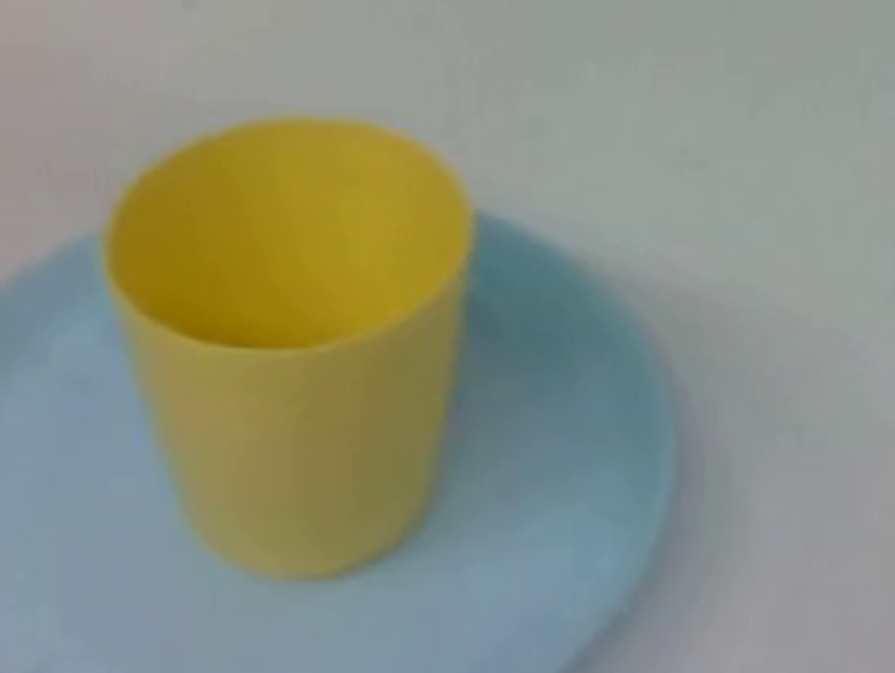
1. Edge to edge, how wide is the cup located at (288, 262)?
Roughly 0.067 m.
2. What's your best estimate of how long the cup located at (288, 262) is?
My estimate is 0.101 m.
